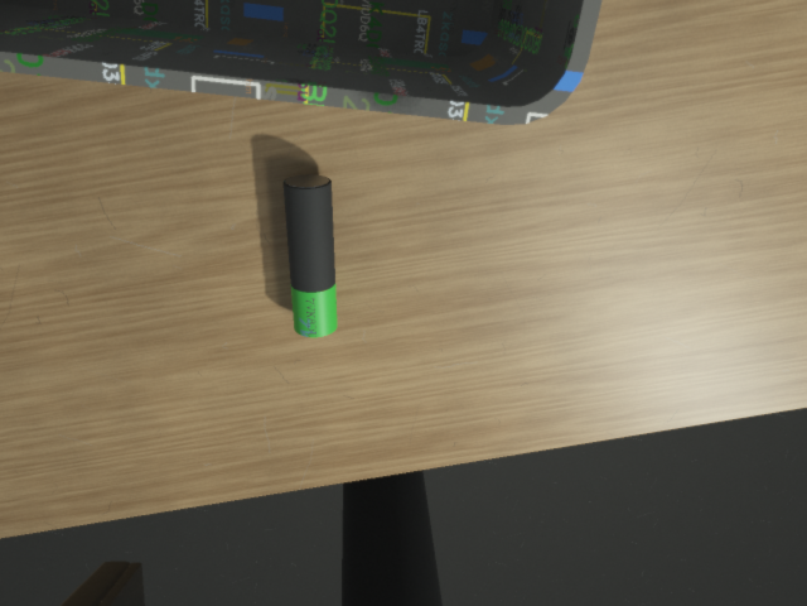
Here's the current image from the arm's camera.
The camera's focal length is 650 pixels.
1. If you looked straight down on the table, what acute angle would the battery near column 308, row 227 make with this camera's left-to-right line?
89 degrees
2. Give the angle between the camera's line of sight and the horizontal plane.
62 degrees
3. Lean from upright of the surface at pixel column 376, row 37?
90 degrees
